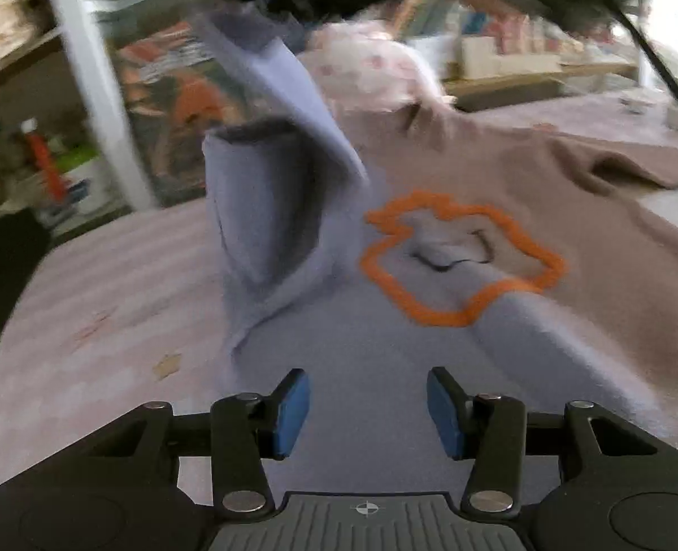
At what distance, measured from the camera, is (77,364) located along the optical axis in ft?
1.055

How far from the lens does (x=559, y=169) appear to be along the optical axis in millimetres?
382

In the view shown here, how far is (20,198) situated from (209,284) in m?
0.496

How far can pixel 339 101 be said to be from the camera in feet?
1.596

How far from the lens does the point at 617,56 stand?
63.0 cm

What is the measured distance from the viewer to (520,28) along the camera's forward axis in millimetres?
592

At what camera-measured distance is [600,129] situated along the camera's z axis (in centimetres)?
47.9

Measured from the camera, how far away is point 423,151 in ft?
1.535

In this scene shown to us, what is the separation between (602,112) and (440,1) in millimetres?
314

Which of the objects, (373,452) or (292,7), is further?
(373,452)

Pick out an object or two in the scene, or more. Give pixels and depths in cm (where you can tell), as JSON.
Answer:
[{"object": "sweater", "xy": [565, 224], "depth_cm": 31.6}, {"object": "pink striped bedcover", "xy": [102, 293], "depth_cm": 40.7}, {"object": "lavender sleeve", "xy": [277, 124]}]

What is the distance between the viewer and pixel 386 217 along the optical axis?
1.230 ft

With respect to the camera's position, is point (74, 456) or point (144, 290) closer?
point (74, 456)

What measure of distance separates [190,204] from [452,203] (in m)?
0.334

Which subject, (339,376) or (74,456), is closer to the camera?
(74,456)

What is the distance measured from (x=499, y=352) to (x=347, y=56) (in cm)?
39.3

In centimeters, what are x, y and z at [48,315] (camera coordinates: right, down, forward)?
(-33.3, 4.4, 39.9)

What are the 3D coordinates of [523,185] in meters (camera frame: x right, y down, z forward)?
(0.177, -0.087, 0.374)
